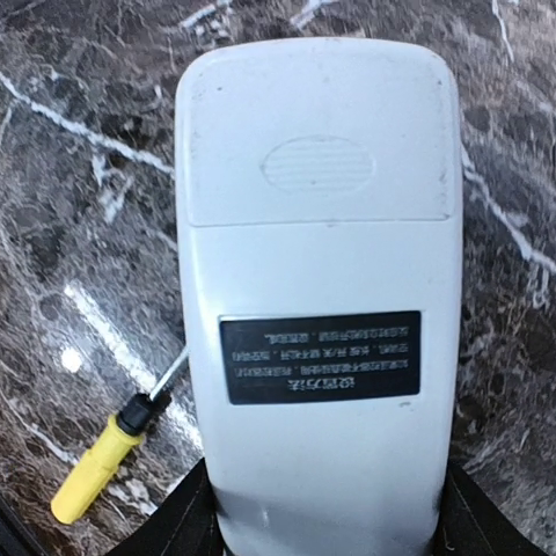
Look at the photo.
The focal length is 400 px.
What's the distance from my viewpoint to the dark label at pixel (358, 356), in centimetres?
Maybe 7.0 cm.
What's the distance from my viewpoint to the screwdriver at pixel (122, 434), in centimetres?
Maybe 16.0 cm.
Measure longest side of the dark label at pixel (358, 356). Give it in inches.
Probably 1.4 in.
